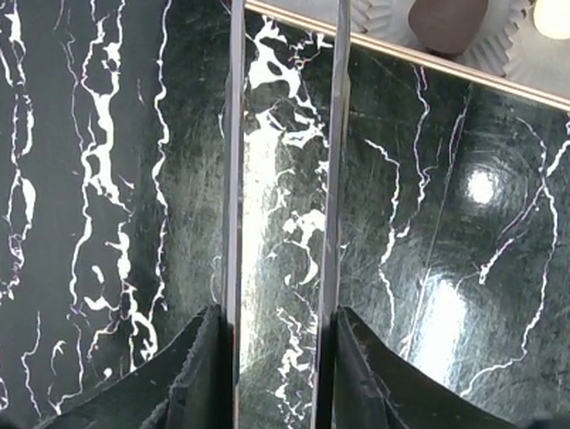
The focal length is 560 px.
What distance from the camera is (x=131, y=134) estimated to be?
0.318m

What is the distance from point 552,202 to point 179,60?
0.664ft

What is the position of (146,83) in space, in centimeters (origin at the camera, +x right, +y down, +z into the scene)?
(-7.6, -7.2, 30.9)

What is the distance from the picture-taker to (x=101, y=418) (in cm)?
7.3

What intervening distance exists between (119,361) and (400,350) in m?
0.180

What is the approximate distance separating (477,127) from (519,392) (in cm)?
14.0

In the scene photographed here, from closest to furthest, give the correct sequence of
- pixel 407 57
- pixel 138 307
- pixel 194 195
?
pixel 407 57
pixel 194 195
pixel 138 307

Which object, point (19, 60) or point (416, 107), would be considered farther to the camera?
point (19, 60)

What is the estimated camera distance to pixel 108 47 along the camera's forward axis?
311mm

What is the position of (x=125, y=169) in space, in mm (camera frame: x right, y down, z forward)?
(-93, -26, 324)

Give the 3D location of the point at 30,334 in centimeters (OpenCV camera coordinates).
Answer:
(-17.3, 8.1, 37.1)

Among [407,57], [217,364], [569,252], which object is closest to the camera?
[217,364]

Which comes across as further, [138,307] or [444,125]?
[138,307]

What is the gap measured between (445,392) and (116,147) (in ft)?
0.903

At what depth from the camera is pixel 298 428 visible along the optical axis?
0.329 meters

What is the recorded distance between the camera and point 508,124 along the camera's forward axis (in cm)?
26.3

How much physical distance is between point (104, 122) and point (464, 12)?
201 millimetres

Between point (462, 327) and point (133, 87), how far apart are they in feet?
0.724

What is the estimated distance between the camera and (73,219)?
34.1 cm

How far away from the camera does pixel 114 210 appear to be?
33.2 cm

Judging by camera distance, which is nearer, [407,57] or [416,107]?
[407,57]

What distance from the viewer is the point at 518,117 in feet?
0.856

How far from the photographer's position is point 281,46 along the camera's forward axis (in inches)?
11.21
